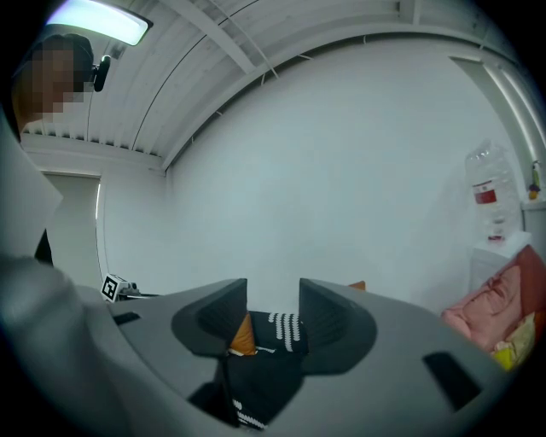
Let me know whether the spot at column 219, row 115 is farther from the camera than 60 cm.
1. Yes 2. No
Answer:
1
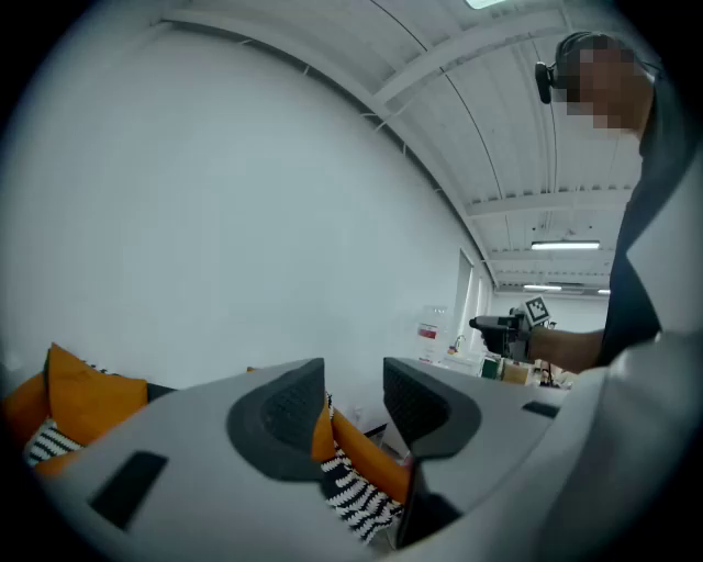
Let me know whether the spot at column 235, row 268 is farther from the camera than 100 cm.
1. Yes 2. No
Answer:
2
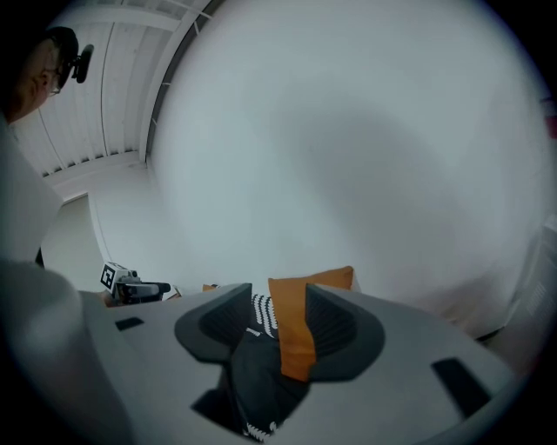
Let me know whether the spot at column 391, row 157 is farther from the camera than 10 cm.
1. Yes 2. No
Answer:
1
